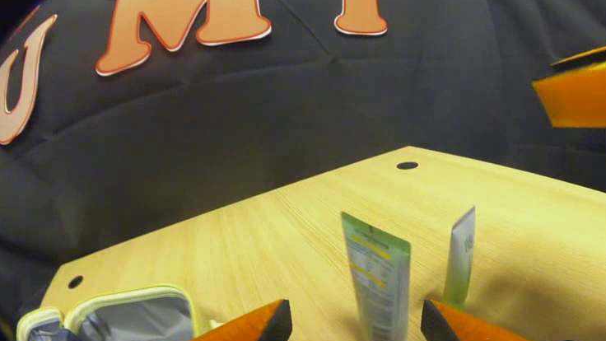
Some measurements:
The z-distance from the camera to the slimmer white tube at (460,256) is 16.8 centimeters.
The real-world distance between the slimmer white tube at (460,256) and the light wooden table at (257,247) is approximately 31.4 centimeters.
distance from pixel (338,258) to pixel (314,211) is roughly 16.2 centimeters
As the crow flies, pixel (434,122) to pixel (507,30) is 47.4 centimeters.
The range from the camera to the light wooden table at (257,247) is 40.4 centimeters.
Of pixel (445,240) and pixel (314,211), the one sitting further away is pixel (314,211).
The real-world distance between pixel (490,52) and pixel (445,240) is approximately 85.1 centimeters.
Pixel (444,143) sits 82.3 centimeters from the camera.
